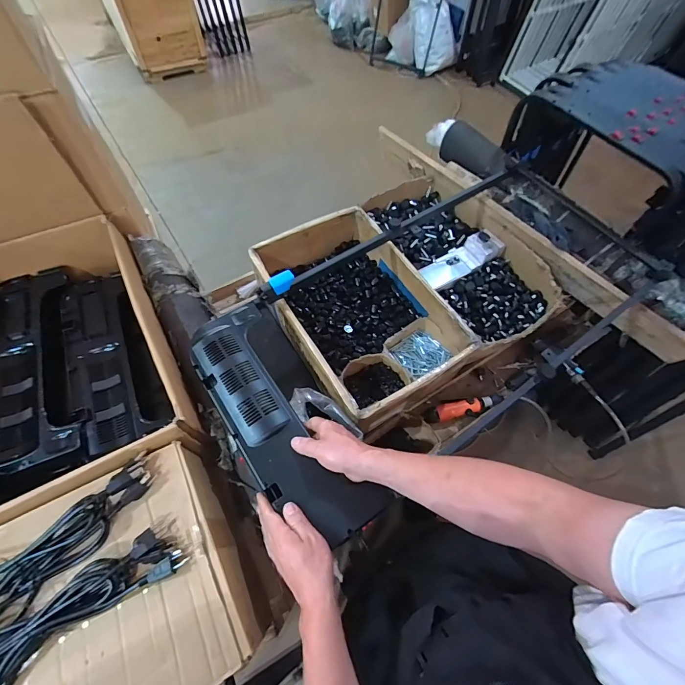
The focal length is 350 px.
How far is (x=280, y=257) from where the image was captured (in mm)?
938

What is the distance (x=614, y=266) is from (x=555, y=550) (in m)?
0.903

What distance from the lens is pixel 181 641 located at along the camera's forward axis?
484 millimetres

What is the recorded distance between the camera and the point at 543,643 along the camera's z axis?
29.3 centimetres

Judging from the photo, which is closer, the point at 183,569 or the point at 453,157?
the point at 183,569

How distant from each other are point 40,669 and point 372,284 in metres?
0.944

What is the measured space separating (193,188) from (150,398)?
2.006 m

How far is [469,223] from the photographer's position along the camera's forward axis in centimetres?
114.2

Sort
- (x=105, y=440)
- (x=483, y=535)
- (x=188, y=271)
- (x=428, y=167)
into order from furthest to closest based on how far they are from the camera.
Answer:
(x=428, y=167)
(x=188, y=271)
(x=105, y=440)
(x=483, y=535)

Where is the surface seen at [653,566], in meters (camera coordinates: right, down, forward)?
(0.241, 0.174, 0.270)

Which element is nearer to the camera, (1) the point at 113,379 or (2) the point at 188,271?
(1) the point at 113,379

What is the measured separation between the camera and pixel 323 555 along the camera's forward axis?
1.638 feet

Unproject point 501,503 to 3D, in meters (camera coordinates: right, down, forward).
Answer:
(0.191, 0.193, 0.420)

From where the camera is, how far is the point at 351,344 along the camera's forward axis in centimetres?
92.7

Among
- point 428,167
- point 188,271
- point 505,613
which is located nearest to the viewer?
point 505,613

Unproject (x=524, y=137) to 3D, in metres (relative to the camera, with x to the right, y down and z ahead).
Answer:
(0.640, -0.723, 1.229)

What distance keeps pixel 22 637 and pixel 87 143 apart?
33.43 inches

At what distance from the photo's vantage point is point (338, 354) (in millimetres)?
903

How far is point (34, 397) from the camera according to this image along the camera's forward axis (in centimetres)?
68.1

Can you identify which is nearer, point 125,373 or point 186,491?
point 186,491

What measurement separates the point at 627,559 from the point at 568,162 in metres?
1.810

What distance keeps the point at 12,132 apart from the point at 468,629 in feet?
3.737

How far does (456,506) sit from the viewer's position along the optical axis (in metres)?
0.459
